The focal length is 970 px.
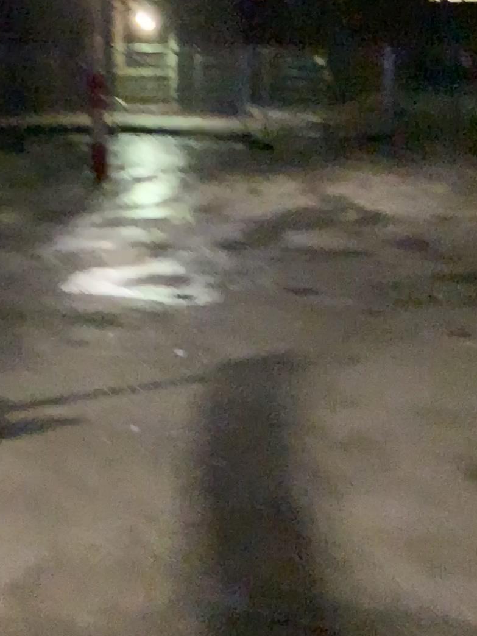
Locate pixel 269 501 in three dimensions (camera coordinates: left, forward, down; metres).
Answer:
(-0.12, 3.60, 0.68)

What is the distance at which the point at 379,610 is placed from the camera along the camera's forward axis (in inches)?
114

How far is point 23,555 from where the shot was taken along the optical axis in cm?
323

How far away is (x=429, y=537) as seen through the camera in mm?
3326

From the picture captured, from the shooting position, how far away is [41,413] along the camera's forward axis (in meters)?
4.45

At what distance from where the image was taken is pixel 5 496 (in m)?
3.64

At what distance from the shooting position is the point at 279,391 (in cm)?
480

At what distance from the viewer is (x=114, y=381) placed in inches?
193

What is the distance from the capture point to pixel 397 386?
4867mm

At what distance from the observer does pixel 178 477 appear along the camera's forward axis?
3796 mm
